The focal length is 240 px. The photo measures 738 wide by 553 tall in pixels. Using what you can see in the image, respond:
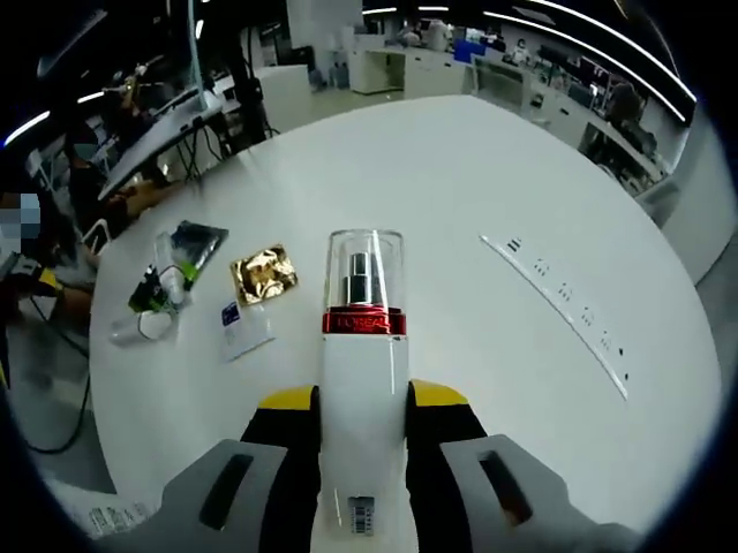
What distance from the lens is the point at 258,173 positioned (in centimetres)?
35.8

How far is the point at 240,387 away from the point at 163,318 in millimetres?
119

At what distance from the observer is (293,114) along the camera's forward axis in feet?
5.384

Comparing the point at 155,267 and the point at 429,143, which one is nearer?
the point at 155,267

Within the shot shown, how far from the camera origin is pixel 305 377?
0.183 meters

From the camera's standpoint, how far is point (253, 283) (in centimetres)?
23.3

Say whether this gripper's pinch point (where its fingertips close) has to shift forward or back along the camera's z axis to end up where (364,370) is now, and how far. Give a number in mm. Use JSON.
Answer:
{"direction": "back", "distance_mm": 33}

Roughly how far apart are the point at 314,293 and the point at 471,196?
9.40 inches

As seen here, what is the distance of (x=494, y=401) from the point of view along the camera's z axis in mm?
161

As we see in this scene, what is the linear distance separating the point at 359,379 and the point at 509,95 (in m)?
1.811

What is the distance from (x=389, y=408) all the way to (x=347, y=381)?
0.021 metres

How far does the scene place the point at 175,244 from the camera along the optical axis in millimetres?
276

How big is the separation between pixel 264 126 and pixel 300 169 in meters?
0.283

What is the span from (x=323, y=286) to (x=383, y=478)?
0.177 metres

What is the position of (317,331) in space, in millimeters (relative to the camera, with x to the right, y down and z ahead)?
(-41, 46, 206)

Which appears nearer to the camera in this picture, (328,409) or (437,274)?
(328,409)

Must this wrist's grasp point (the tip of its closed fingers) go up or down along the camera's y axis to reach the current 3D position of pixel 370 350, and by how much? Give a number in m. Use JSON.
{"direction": "up", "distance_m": 0.025}

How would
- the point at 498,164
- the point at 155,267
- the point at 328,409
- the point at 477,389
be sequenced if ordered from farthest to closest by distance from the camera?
the point at 498,164 → the point at 155,267 → the point at 477,389 → the point at 328,409

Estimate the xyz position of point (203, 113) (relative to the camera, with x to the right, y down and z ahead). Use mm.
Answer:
(-252, -258, 254)

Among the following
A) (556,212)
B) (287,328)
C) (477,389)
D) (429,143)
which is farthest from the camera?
(429,143)

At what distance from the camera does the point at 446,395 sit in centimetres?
8.7

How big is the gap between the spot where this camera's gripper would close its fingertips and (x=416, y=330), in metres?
0.082

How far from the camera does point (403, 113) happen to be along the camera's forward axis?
1.585 ft

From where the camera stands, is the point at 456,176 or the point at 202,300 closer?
the point at 202,300

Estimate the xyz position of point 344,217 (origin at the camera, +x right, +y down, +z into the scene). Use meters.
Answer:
(-0.024, -0.071, 0.281)

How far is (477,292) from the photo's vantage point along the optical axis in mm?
218

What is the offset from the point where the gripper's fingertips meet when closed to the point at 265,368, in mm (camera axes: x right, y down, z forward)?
(-96, 22, 60)
